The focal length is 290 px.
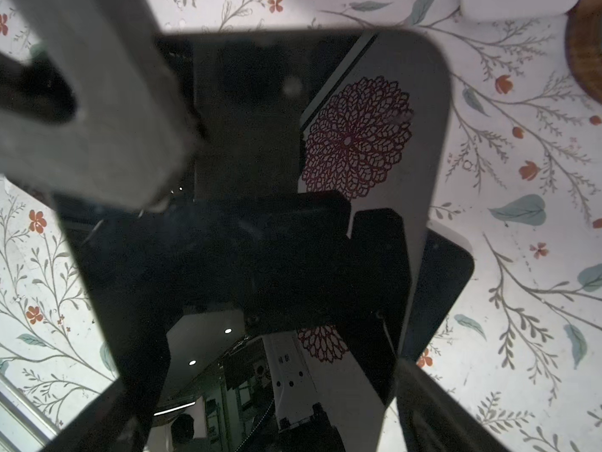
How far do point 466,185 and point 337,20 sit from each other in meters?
0.141

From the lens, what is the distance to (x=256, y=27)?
20.7 centimetres

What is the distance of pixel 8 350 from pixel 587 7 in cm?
49.8

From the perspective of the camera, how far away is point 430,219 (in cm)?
20.7

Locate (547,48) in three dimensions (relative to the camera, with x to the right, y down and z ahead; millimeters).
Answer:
(158, -107, 194)

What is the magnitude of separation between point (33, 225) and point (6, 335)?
0.099 meters

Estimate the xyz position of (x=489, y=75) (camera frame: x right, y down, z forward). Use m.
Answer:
(0.124, -0.094, 0.198)

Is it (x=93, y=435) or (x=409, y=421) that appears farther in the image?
(x=409, y=421)

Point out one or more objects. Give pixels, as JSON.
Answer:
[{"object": "glossy black phone", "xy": [368, 145]}]

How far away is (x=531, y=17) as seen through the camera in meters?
0.190

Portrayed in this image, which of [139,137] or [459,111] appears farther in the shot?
[459,111]

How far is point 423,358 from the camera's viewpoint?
0.214 meters

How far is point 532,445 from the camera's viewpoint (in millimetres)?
213

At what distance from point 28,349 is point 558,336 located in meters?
0.416

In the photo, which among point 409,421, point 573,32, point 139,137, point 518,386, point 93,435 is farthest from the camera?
point 518,386

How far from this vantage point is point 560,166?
0.199 metres

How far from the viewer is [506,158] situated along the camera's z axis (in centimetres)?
20.1

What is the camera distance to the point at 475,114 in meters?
0.200
